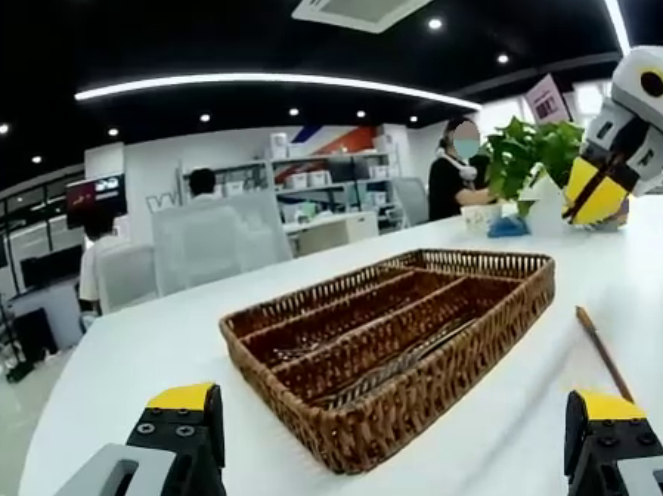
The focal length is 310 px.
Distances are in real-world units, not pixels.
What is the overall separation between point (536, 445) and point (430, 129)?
251.59 inches

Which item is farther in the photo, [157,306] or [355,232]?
[355,232]

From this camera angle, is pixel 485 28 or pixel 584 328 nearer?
pixel 584 328

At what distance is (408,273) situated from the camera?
400mm

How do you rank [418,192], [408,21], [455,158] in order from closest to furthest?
[455,158] → [418,192] → [408,21]

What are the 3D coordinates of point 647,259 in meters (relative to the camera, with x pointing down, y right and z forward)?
(0.023, 0.509, 0.314)

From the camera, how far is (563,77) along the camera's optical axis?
3.416 meters

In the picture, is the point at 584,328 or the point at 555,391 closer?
the point at 555,391

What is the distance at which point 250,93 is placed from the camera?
13.856 feet

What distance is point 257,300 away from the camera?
59.4cm

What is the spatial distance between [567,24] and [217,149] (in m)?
5.550

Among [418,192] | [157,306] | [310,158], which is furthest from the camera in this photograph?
[310,158]

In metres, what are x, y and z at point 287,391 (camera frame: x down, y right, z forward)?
(0.089, -0.031, 0.181)

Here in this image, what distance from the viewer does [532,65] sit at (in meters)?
3.464

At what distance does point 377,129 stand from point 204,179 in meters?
4.742

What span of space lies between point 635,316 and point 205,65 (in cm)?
397.6

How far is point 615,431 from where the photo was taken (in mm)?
43

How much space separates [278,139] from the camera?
5.253 m

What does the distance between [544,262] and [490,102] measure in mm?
5881

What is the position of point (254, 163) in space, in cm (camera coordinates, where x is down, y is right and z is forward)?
(-143.6, -137.2, 518.6)

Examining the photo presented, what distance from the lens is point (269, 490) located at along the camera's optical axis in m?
0.149

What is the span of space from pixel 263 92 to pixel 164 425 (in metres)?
4.946

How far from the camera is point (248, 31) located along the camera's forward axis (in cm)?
254.4
